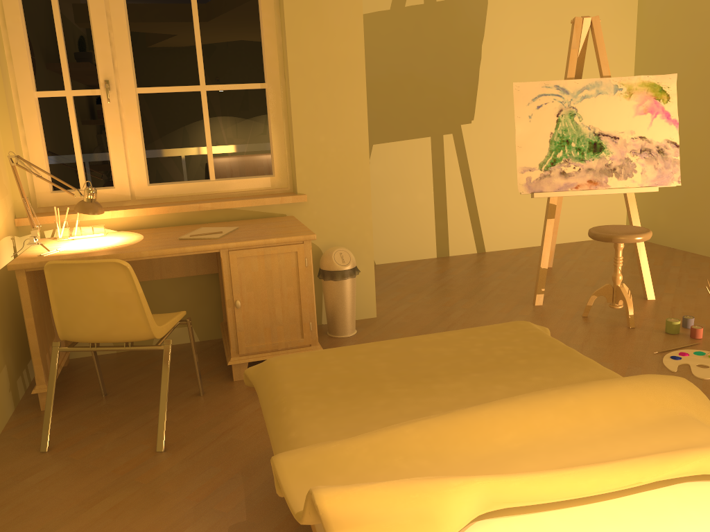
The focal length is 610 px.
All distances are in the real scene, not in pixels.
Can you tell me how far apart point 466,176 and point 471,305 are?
172 cm

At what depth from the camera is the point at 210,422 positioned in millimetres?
2709

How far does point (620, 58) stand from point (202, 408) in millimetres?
4903

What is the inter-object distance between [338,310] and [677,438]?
225 centimetres

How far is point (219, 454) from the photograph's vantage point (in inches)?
96.2

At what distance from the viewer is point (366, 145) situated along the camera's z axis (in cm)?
374

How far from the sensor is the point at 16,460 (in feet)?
8.11

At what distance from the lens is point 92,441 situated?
8.51 ft

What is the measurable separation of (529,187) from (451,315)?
3.19 feet

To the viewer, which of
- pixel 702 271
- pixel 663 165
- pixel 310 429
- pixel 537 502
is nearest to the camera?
pixel 537 502

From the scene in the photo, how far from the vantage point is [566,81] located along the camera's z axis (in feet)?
13.0

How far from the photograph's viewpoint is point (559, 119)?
397 cm

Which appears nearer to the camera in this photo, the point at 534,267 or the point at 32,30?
the point at 32,30

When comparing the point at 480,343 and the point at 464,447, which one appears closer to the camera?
the point at 464,447

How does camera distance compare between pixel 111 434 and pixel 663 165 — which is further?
pixel 663 165

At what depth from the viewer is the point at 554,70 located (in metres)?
5.48

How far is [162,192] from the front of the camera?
142 inches

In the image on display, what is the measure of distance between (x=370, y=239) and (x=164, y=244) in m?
1.36

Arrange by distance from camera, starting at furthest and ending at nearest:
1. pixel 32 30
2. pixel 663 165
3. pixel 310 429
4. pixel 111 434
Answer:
pixel 663 165 > pixel 32 30 > pixel 111 434 > pixel 310 429

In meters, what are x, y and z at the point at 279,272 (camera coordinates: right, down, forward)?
(-0.38, 0.03, 3.07)

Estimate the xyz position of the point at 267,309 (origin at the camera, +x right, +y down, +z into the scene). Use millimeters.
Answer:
(-438, 221, 3092)

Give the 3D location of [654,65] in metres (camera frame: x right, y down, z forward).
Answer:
(2.65, -1.78, 5.45)

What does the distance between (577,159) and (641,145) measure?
42 cm
